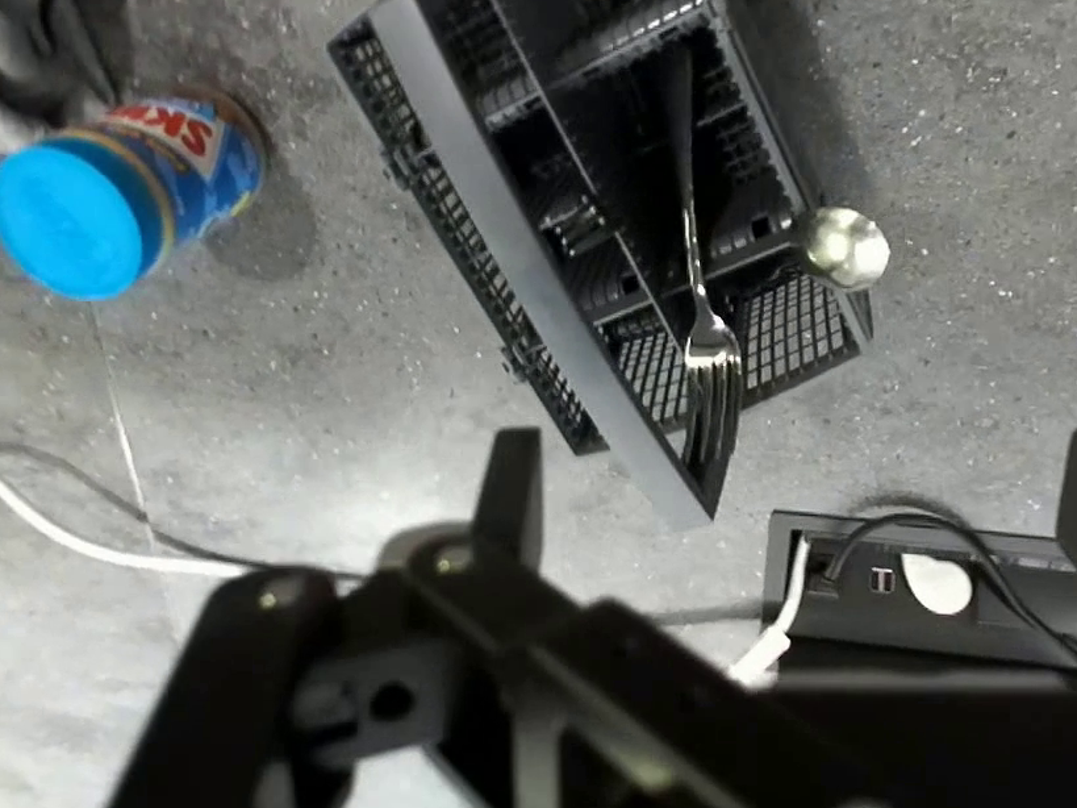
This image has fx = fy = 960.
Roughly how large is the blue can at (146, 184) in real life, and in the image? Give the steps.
Physical size ≈ 14.0 cm
Edges: (8, 252), (258, 130)
Size in pixels = √((258 − 8)² + (252 − 130)²) = 278 px
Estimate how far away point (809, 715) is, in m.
0.087
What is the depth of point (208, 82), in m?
0.528
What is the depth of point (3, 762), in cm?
88.1
